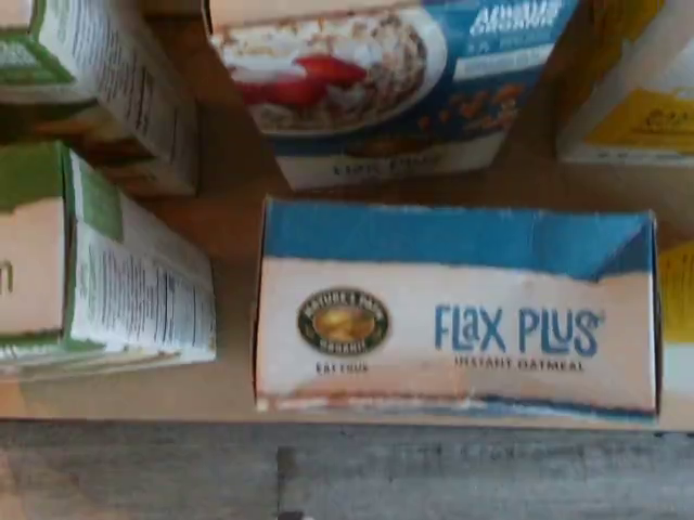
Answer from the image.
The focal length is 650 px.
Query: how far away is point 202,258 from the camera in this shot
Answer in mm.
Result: 386 mm
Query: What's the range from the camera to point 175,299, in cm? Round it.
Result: 31 cm
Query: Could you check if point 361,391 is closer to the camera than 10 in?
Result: yes
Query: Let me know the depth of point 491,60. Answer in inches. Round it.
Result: 10 in
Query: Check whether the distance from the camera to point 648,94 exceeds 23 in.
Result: no
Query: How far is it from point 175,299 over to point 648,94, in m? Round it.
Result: 0.24 m
